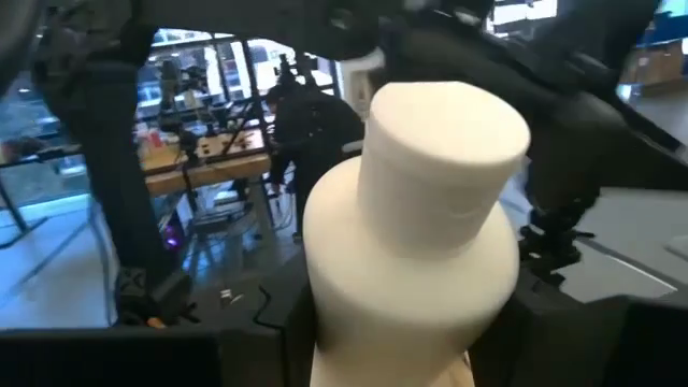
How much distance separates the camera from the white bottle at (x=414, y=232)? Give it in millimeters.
66 millimeters

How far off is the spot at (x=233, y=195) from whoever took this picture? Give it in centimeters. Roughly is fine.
331 centimeters

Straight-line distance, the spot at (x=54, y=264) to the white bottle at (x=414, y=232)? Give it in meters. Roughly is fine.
3.72 meters

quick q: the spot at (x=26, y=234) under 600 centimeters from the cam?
yes

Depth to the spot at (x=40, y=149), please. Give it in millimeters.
3488 millimeters

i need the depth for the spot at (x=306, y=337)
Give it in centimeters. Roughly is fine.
8 centimeters

